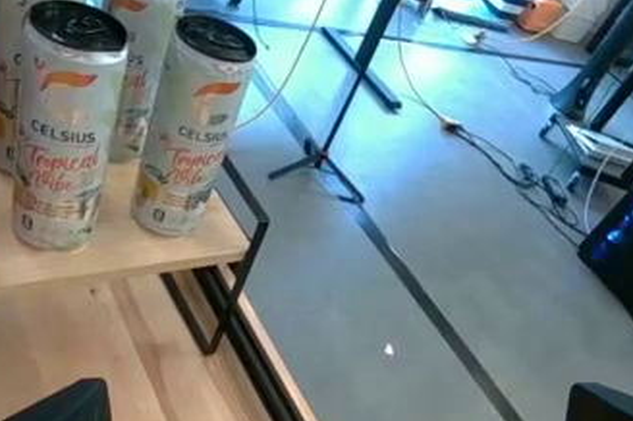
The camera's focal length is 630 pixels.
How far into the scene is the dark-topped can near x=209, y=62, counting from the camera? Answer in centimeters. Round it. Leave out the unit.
39
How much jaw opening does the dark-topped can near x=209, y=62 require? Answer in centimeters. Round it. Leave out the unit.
5
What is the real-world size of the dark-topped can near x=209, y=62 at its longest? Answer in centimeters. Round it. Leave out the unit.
16
